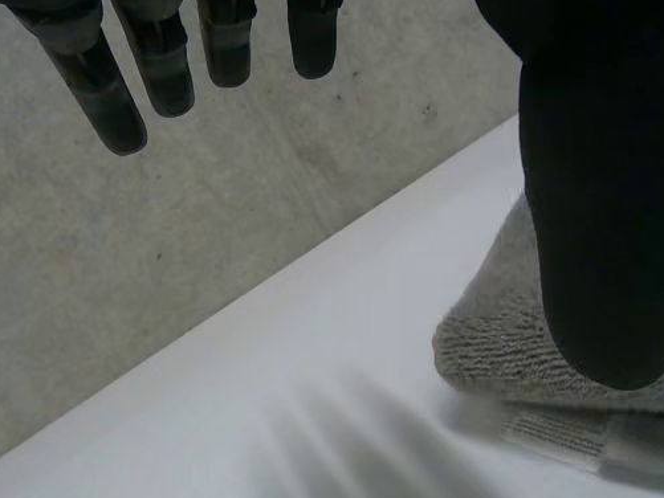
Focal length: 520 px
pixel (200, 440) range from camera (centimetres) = 40.7
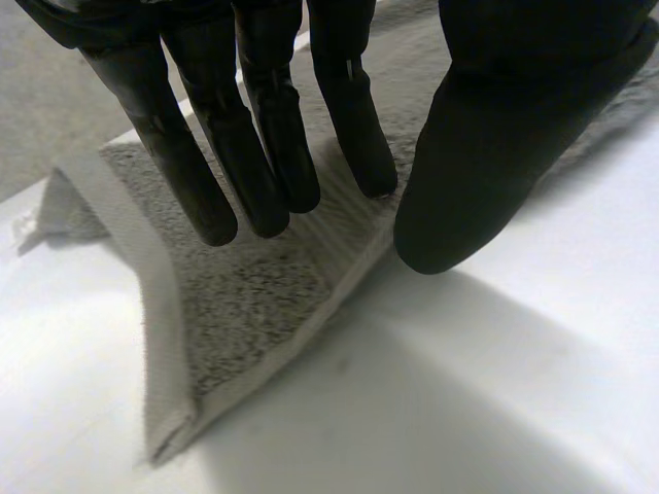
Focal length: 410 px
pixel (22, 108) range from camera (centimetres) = 51.4
